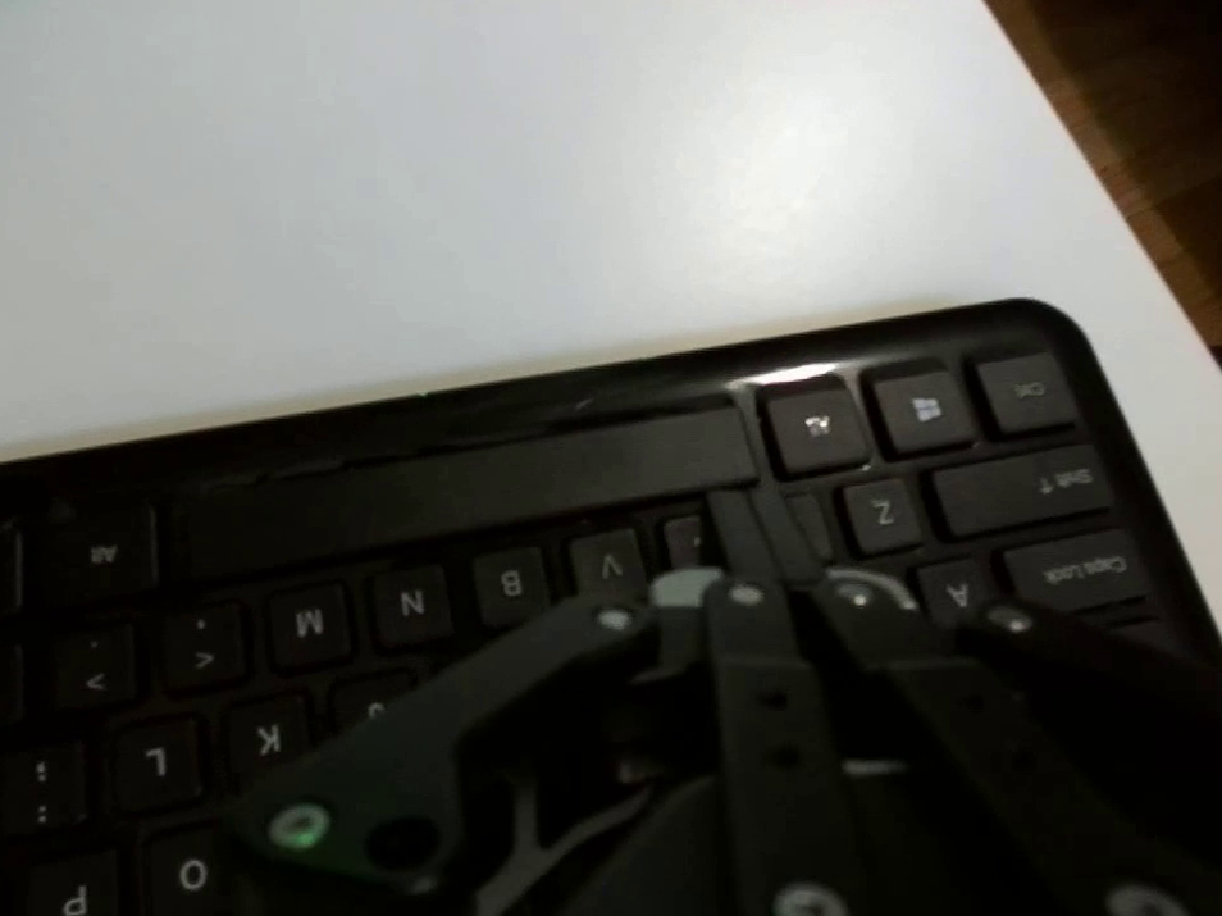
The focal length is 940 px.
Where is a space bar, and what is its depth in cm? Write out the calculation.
Position in the image: (296, 520)
Edge pixels: (186, 539), (748, 445)
Span in the image = √((748 - 186)² + (539 - 445)²) = 570 px
Real span ≈ 11.1 cm
Depth = focal length · real span / span in the image = 940 · 11.1 / 570 = 18.3 cm
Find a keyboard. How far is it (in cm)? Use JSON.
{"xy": [68, 632], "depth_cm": 16.9}
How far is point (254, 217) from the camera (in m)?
0.21
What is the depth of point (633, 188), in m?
0.23
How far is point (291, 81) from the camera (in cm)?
22.5
